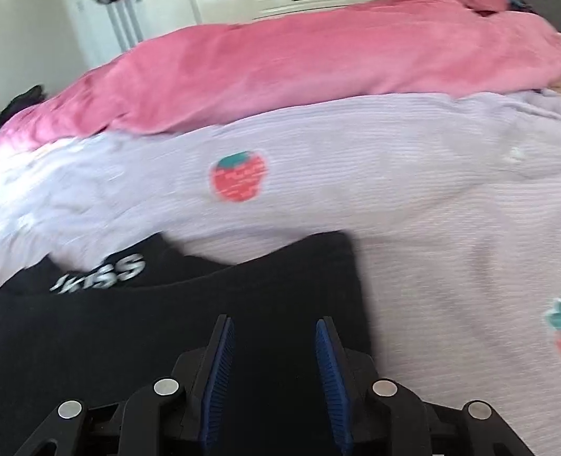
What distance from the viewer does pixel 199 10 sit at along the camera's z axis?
202.8cm

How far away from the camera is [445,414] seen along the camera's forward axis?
2.64 inches

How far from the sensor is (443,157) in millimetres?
265

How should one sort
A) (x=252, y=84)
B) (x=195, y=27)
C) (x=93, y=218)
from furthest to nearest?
(x=195, y=27)
(x=252, y=84)
(x=93, y=218)

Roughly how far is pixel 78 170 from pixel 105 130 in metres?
0.150

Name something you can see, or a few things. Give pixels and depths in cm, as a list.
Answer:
- white lettering (101, 273): 22.6 cm
- pink duvet (304, 58): 34.6 cm

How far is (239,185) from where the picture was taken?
0.291m

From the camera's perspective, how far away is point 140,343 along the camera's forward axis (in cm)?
17.2

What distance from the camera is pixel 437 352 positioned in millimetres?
146

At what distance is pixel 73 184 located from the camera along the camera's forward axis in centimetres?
38.5

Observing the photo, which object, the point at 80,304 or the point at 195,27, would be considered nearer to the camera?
the point at 80,304

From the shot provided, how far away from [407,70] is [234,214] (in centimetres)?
28.0

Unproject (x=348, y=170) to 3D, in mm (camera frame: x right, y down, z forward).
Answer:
(59, -50, 272)

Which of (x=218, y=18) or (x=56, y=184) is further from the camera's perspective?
(x=218, y=18)

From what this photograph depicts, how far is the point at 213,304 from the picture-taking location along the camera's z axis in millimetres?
182

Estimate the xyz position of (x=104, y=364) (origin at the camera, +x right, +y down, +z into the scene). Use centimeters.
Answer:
(-10.8, 8.2, 16.4)

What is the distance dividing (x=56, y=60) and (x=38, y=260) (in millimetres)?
3064

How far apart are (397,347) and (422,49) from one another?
361 mm
